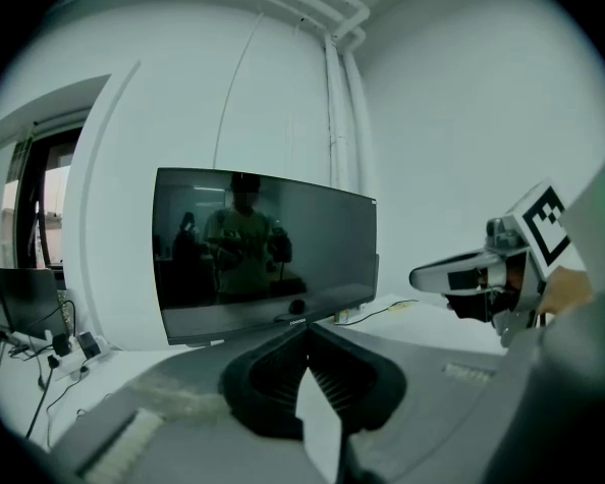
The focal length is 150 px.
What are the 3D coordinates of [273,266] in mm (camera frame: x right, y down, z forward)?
(-64, 54, 334)

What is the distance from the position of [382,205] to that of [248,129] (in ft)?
2.641

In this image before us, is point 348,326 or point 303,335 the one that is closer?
point 303,335

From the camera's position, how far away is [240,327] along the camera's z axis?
30.1 centimetres

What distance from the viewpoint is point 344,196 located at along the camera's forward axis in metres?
0.424

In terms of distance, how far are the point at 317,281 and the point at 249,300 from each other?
0.175 m

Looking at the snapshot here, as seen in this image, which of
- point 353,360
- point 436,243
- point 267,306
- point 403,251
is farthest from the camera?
point 403,251

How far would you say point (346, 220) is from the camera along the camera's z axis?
1.412 ft

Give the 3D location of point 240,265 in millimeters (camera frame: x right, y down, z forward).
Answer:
(-127, 48, 301)

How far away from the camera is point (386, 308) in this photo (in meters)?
0.634

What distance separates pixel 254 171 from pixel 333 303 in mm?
518

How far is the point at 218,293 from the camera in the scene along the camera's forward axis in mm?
280

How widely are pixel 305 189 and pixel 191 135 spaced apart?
1.485 ft

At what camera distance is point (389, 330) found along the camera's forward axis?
0.460m

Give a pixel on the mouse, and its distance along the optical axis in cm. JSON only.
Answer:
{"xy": [296, 308], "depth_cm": 36.5}

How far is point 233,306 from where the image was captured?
0.967 feet

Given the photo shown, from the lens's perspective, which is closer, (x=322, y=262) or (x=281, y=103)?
(x=322, y=262)

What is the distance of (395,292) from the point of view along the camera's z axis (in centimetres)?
79.3
